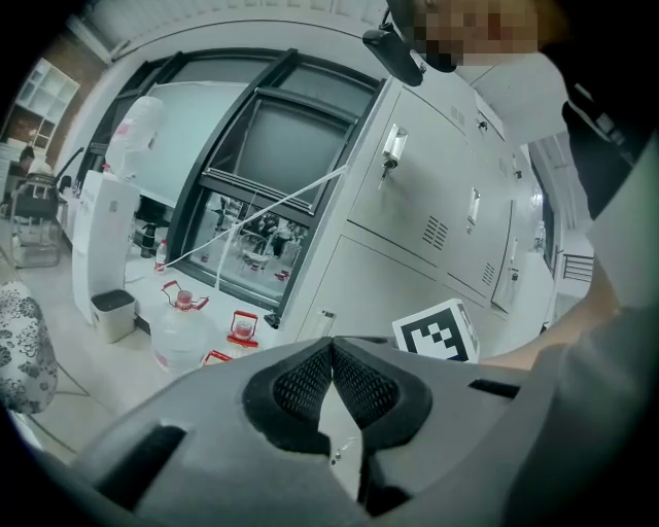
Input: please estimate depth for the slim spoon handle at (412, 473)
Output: Not in this picture
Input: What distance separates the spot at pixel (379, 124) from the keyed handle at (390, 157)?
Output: 93 mm
